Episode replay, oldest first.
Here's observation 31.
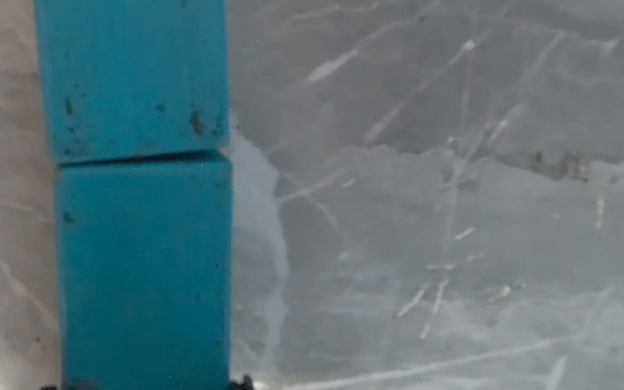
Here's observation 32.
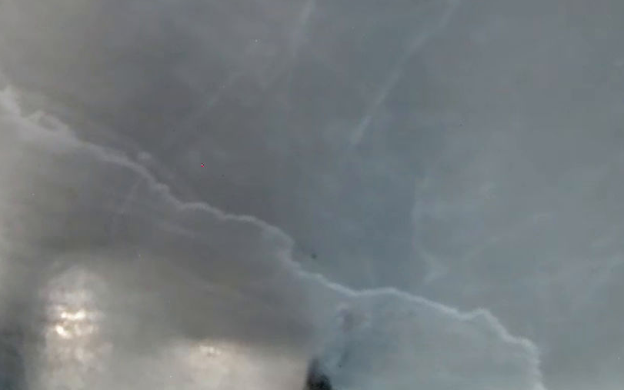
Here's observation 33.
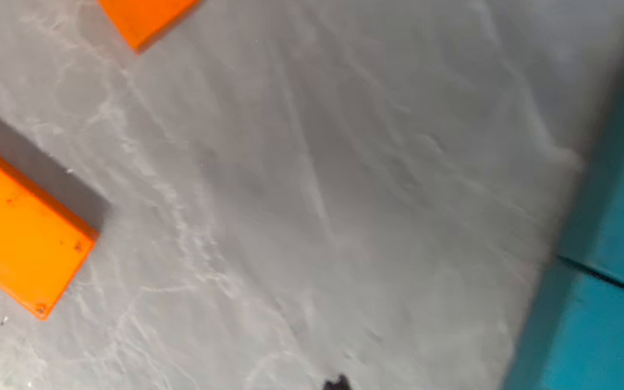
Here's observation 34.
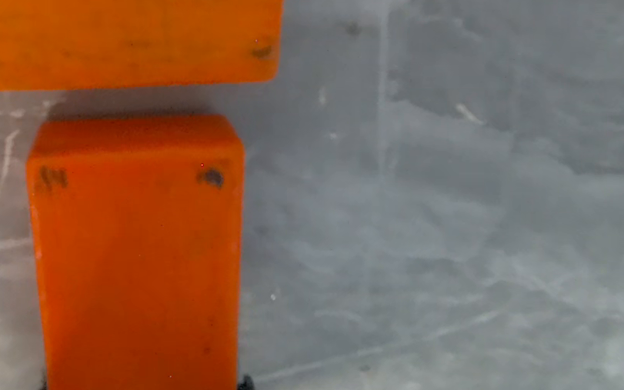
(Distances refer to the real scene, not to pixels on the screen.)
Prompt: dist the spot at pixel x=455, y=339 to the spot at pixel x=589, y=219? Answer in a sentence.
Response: The actual distance between the spot at pixel x=455, y=339 and the spot at pixel x=589, y=219 is close to 3.3 cm.

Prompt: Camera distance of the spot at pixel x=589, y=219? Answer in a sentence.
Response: Looking through the camera, the spot at pixel x=589, y=219 is about 12.1 cm away.

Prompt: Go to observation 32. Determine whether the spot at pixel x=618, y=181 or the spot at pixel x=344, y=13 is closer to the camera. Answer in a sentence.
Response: Measured from the camera, the closer of the spot at pixel x=618, y=181 and the spot at pixel x=344, y=13 is the spot at pixel x=344, y=13.

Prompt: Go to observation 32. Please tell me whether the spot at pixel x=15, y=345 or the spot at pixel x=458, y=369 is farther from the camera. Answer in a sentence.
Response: As for the spot at pixel x=15, y=345 and the spot at pixel x=458, y=369, the farther away is the spot at pixel x=458, y=369.

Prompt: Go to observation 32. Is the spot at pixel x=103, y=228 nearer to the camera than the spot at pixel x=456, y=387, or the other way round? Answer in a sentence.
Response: The spot at pixel x=456, y=387 and the spot at pixel x=103, y=228 differ in depth, and the closer of them is the spot at pixel x=103, y=228.

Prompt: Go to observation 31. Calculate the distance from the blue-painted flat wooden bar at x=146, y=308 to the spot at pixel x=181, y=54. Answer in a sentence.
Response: The spot at pixel x=181, y=54 lies at a distance from the blue-painted flat wooden bar at x=146, y=308 of about 4.0 cm.

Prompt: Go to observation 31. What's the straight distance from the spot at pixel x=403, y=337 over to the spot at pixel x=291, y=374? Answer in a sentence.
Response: The Euclidean distance from the spot at pixel x=403, y=337 to the spot at pixel x=291, y=374 measures 2.5 cm.

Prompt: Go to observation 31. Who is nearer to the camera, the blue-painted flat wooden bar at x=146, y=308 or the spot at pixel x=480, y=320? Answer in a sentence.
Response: Of the blue-painted flat wooden bar at x=146, y=308 and the spot at pixel x=480, y=320, the lower depth value goes to the blue-painted flat wooden bar at x=146, y=308.

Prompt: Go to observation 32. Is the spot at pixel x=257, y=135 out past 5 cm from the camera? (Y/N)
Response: Y.

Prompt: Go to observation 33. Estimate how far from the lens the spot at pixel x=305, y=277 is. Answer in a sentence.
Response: Relative to the camera, the spot at pixel x=305, y=277 sits at a depth of 18.6 cm.

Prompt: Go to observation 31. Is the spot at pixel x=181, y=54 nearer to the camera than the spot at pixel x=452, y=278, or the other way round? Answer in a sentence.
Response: Between the spot at pixel x=452, y=278 and the spot at pixel x=181, y=54, the one closer to the camera is the spot at pixel x=181, y=54.

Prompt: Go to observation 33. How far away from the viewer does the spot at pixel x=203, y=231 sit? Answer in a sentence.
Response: The camera is separated from the spot at pixel x=203, y=231 by 17.6 cm.

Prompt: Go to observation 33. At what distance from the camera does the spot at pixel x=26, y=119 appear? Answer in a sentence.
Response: The z-distance from the camera to the spot at pixel x=26, y=119 is 15.7 cm.

